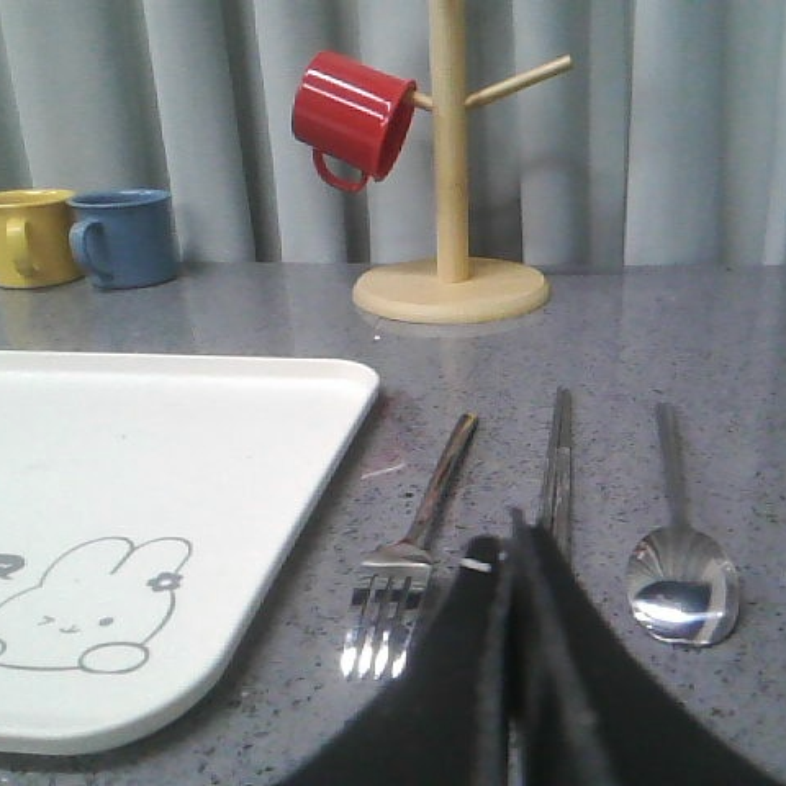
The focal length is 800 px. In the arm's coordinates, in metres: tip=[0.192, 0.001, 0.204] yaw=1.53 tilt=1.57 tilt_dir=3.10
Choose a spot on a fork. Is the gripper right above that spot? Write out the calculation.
Fork: at (410, 562)
Spot straight below the gripper: below the picture
Offset right in the picture ≈ -0.040 m
Offset up in the picture ≈ 0.140 m
Picture right, in the arm's axes = (cos(yaw), sin(yaw)) = (cos(1.53), sin(1.53)) = (0.041, 0.999)
Picture up, in the arm's axes = (-sin(yaw), cos(yaw)) = (-0.999, 0.041)
Move = offset right × picture right + offset up × picture up = -0.040 × (0.041, 0.999) + 0.140 × (-0.999, 0.041) = (-0.142, -0.034) m
New position = tip + move = (0.192, 0.001) + (-0.142, -0.034) = (0.050, -0.033) m
Distance to move = √((-0.142)² + (-0.034)²) = 0.146 m
Lined up (within 0.02 m)? 0.146 ≥ 0.02, so no
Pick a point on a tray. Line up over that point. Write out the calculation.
Tray: at (179, 475)
Spot straight below the gripper: below the picture
Offset right in the picture ≈ -0.148 m
Offset up in the picture ≈ 0.213 m
Picture right, in the arm's axes = (cos(yaw), sin(yaw)) = (cos(1.53), sin(1.53)) = (0.041, 0.999)
Picture up, in the arm's axes = (-sin(yaw), cos(yaw)) = (-0.999, 0.041)
Move = offset right × picture right + offset up × picture up = -0.148 × (0.041, 0.999) + 0.213 × (-0.999, 0.041) = (-0.219, -0.139) m
New position = tip + move = (0.192, 0.001) + (-0.219, -0.139) = (-0.027, -0.138) m
Distance to move = √((-0.219)² + (-0.139)²) = 0.259 m
Already lined up (within 0.02 m)? 0.259 ≥ 0.02, so no
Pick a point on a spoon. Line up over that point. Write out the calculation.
Spoon: at (683, 577)
Spot straight below the gripper: below the picture
Offset right in the picture ≈ 0.053 m
Offset up in the picture ≈ 0.133 m
Picture right, in the arm's axes = (cos(yaw), sin(yaw)) = (cos(1.53), sin(1.53)) = (0.041, 0.999)
Picture up, in the arm's axes = (-sin(yaw), cos(yaw)) = (-0.999, 0.041)
Move = offset right × picture right + offset up × picture up = 0.053 × (0.041, 0.999) + 0.133 × (-0.999, 0.041) = (-0.131, 0.058) m
New position = tip + move = (0.192, 0.001) + (-0.131, 0.058) = (0.061, 0.059) m
Distance to move = √((-0.131)² + 0.058²) = 0.143 m
Already lined up (within 0.02 m)? 0.143 ≥ 0.02, so no
